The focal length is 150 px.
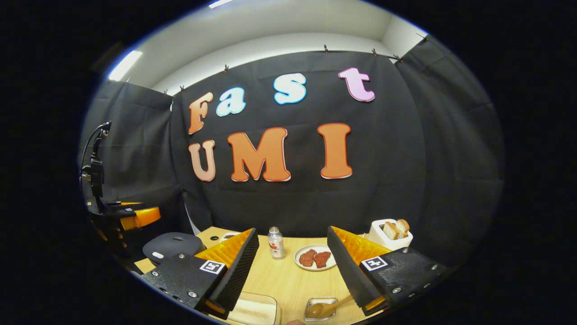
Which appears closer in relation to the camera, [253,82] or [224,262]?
[224,262]

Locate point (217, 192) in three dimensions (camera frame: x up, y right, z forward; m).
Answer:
(-0.200, -0.478, 0.867)

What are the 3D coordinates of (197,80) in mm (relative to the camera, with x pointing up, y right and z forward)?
(872, -830, 879)

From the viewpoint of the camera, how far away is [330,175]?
0.709 m

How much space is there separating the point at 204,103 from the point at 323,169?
38.42 inches

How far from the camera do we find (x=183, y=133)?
2.960 feet

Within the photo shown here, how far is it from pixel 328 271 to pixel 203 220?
99.4cm

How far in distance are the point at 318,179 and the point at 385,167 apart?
1.217 feet

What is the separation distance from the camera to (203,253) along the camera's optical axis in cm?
7.7

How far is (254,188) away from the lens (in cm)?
80.1

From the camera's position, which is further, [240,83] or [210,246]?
[240,83]

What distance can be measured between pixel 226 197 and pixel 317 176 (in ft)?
1.912

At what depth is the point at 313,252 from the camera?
0.546 metres

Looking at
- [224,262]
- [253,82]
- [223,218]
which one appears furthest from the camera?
[223,218]

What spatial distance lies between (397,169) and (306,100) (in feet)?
2.148

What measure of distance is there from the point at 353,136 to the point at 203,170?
0.961m

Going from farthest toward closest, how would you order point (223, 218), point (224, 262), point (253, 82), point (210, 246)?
point (223, 218)
point (253, 82)
point (210, 246)
point (224, 262)

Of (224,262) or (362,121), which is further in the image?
(362,121)

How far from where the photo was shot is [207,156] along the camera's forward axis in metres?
0.859

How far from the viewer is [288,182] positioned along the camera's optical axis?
0.756 m

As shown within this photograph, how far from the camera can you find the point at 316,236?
2.430 ft

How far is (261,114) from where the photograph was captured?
76.0 cm

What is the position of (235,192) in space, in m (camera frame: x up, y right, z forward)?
(-0.188, -0.336, 0.834)
